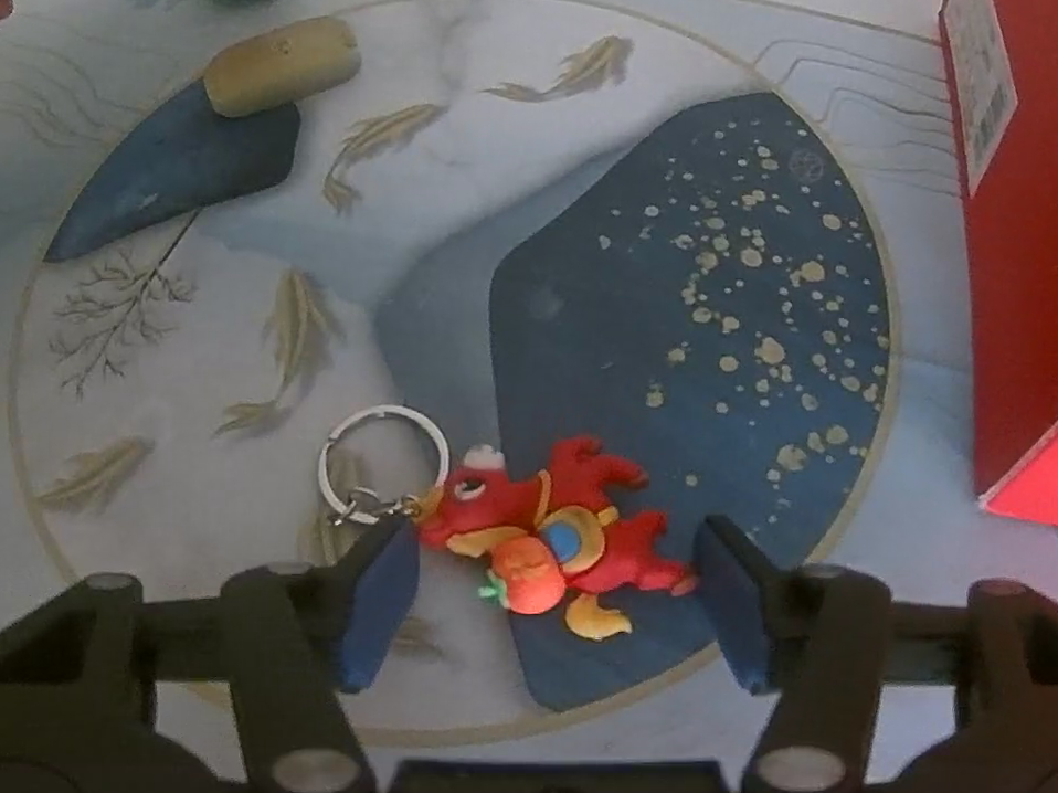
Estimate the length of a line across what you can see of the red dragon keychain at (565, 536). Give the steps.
Actual span ~ 4.0 cm
Opposite edges: (506, 607), (629, 461)
Apparent span = sqrt((629 - 506)**2 + (607 - 461)**2) = 191 px
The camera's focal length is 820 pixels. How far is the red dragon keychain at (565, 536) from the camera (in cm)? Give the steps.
Depth = focal length * actual span / apparent span = 820 * 4.0 / 191 = 17.2 cm
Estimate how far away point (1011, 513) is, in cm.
17.3
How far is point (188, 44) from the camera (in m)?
0.28
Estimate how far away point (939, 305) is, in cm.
21.0
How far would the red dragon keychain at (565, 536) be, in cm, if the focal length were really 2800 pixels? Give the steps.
Depth = focal length * actual span / apparent span = 2800 * 4.0 / 191 = 58.6 cm
